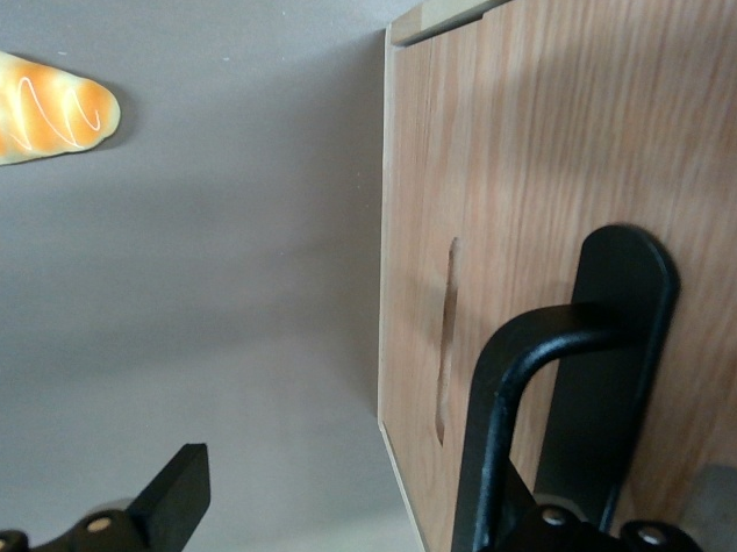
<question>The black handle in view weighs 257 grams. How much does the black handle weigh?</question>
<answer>257 grams</answer>
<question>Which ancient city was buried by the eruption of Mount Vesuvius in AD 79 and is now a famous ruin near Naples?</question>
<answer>Pompeii</answer>
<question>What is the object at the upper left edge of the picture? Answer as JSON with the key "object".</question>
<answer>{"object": "bread-shaped item"}</answer>
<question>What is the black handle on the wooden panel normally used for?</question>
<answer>Gripping and pulling it open</answer>
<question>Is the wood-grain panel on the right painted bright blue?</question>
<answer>No, it has a light brown wood-grain look.</answer>
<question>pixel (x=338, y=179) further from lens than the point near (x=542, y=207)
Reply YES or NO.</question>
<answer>YES</answer>
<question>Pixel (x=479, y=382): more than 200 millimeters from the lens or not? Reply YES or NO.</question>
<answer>NO</answer>
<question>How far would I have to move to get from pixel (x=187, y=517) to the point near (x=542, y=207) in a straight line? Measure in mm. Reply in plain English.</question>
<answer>The actual distance between pixel (x=187, y=517) and the point near (x=542, y=207) is close to 145 millimeters.</answer>
